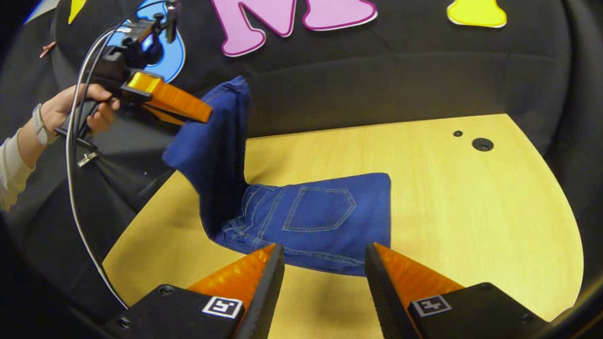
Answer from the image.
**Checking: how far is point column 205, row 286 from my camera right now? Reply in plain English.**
In camera coordinates, point column 205, row 286 has a depth of 9.5 centimeters.

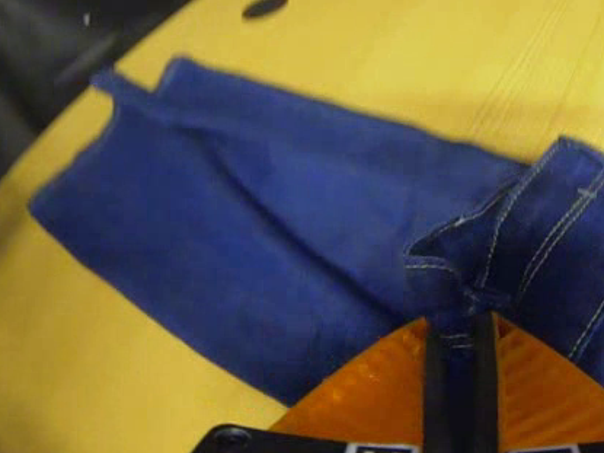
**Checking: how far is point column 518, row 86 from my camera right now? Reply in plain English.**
In camera coordinates, point column 518, row 86 has a depth of 25.5 centimeters.

